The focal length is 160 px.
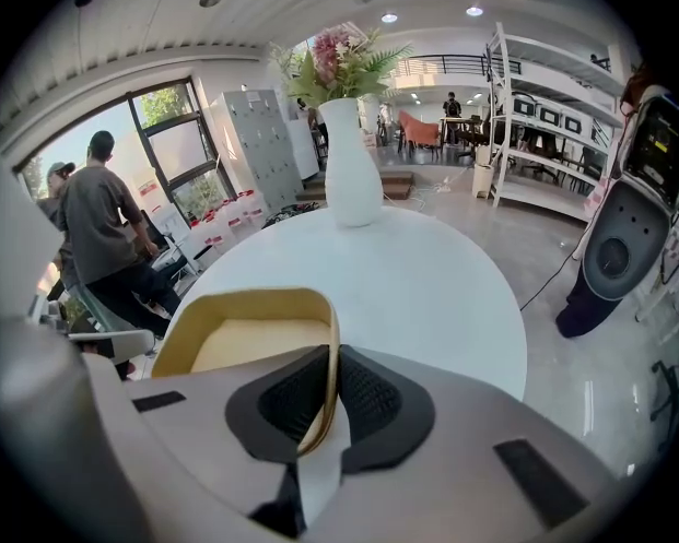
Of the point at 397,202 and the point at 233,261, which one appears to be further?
the point at 397,202

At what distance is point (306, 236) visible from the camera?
0.952 feet

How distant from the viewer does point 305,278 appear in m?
0.21

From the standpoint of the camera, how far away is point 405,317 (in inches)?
5.66

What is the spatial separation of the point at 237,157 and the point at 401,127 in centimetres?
278.1

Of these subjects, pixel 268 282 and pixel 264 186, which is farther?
pixel 264 186

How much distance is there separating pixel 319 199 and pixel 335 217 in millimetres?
2312

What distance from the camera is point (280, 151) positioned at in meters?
2.01

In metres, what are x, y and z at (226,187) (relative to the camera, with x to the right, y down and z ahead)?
(-1.762, -1.313, 2.093)

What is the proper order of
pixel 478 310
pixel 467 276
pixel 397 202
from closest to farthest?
pixel 478 310 < pixel 467 276 < pixel 397 202

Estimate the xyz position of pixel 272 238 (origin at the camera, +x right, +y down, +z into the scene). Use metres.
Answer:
(-0.135, -0.066, 0.314)

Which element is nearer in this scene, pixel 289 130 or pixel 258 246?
pixel 258 246

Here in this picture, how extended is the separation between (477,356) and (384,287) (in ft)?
0.36

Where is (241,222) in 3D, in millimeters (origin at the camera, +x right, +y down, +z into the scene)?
(-1349, -672, 1997)

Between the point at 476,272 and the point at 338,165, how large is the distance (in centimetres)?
23.6

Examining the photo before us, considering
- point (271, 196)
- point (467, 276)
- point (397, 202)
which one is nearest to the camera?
point (467, 276)

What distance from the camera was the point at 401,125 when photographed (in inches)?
87.17

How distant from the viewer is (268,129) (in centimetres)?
172.9

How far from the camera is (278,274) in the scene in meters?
0.23

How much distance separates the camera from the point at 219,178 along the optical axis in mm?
1975

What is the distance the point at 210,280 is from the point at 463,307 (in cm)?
37.5

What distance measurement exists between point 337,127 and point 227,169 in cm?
272.2

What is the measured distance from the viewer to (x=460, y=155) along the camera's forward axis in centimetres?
194.4
